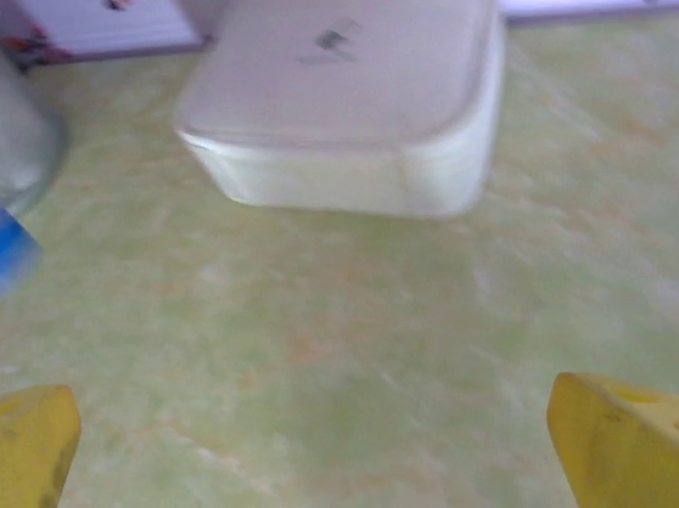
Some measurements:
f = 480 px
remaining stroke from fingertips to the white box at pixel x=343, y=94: 30.3cm
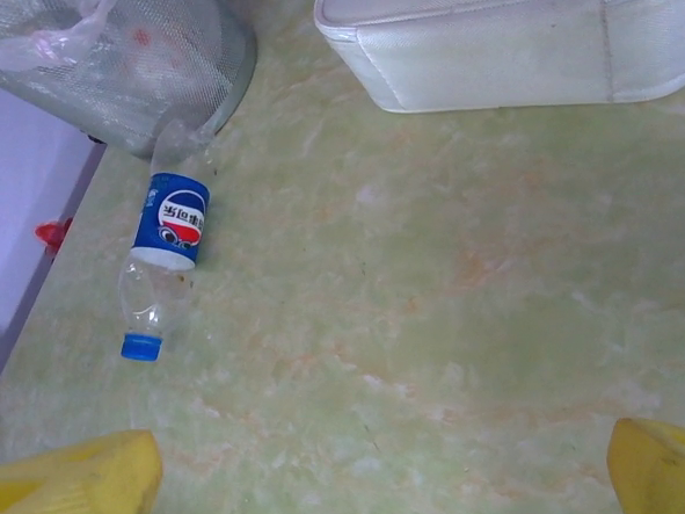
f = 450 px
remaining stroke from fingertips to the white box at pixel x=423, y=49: 25.8cm
